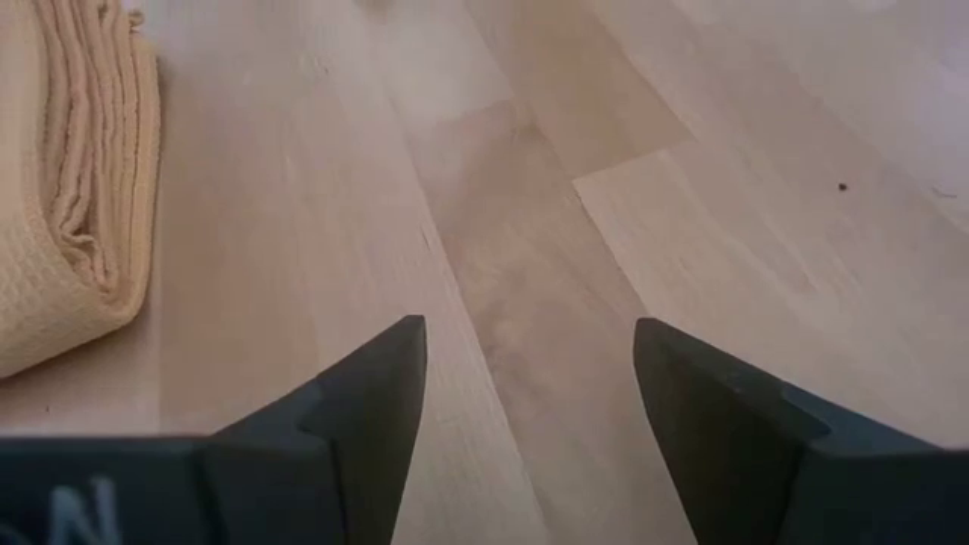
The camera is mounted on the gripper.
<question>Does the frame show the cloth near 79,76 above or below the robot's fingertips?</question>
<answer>Above.</answer>
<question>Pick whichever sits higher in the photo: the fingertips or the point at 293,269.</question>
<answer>The point at 293,269.</answer>
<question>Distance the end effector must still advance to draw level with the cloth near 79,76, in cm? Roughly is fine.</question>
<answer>9</answer>
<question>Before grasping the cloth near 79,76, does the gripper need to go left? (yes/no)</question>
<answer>Yes.</answer>
